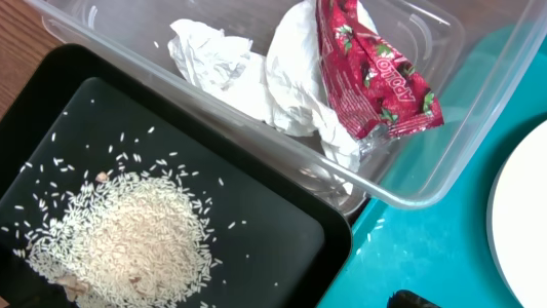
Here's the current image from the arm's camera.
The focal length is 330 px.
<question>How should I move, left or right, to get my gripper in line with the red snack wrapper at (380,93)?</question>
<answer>Relative to my fingers, the red snack wrapper at (380,93) is on my right.</answer>
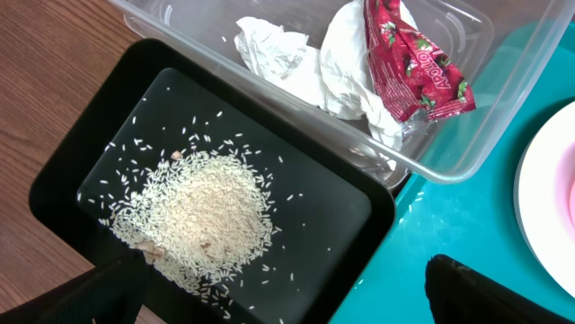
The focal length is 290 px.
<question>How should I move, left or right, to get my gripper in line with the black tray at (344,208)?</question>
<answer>Relative to my fingers, the black tray at (344,208) is on my right.</answer>
